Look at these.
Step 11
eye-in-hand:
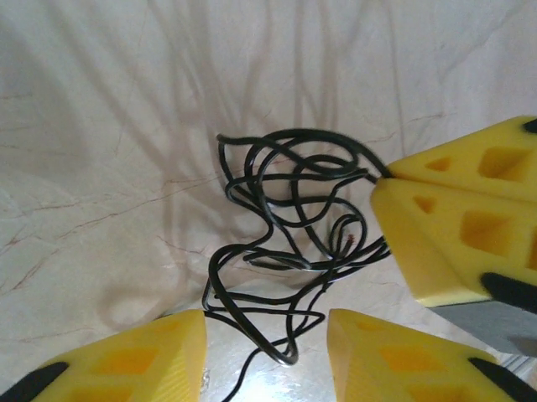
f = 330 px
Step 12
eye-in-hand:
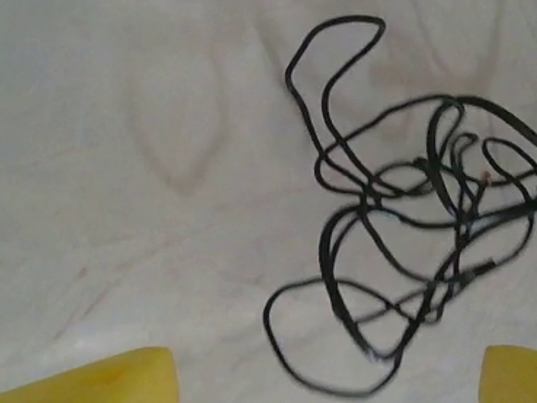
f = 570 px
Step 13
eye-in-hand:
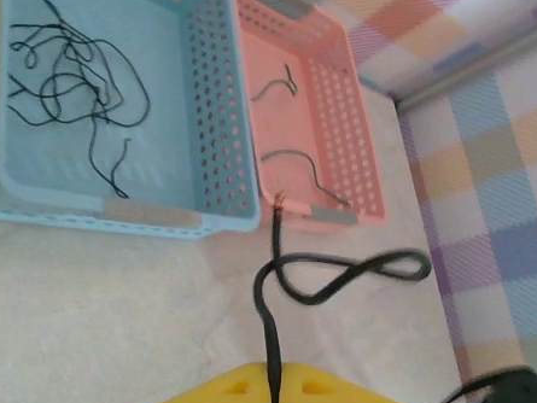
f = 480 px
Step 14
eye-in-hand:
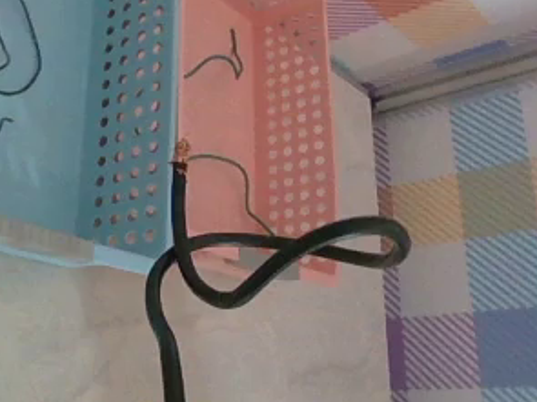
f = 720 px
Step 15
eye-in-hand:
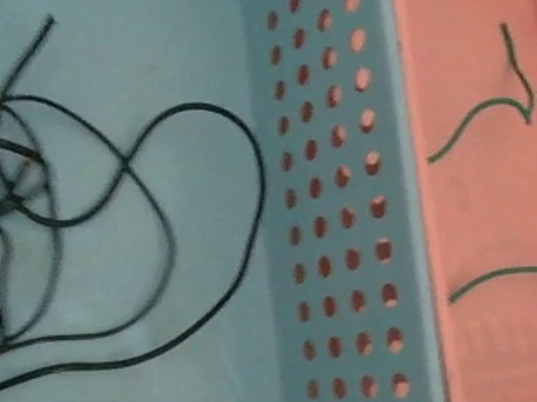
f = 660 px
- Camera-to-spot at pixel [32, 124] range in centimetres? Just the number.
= 23.6
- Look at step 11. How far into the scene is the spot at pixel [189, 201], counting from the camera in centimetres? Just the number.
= 9.9
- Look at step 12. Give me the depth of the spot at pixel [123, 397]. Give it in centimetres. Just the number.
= 7.7
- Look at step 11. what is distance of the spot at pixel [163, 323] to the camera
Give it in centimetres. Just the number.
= 8.2
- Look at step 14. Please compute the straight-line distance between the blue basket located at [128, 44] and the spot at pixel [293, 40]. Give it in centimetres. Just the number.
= 22.7
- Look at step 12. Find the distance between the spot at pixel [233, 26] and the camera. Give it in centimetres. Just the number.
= 15.1
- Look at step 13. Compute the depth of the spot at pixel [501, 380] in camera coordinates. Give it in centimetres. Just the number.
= 24.4
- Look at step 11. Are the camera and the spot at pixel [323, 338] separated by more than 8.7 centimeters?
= Yes.
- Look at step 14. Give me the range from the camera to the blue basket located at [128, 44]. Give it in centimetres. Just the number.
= 50.5
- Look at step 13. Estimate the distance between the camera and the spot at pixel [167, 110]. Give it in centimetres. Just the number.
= 48.4
